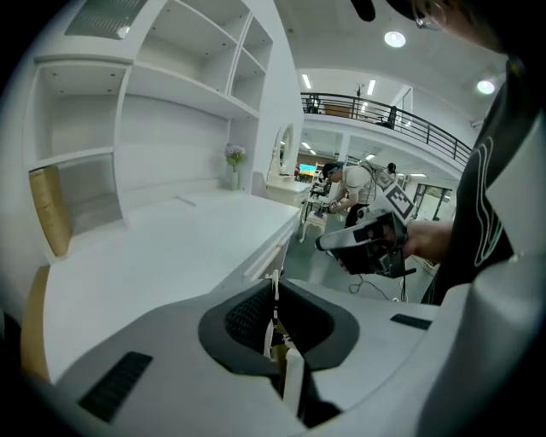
Operator: Point column 241, row 248 is it farther from camera than point column 168, row 174? True or false?
Robot: false
Operator: Between point column 319, row 127 and point column 175, row 191, which is nearer the lens? Answer in a sentence.
Robot: Of point column 175, row 191 and point column 319, row 127, the one in front from the camera's view is point column 175, row 191.
Operator: Need depth of point column 219, row 120 from the camera. Answer in a sentence.
Robot: From where the picture was taken, point column 219, row 120 is about 71.5 cm away.
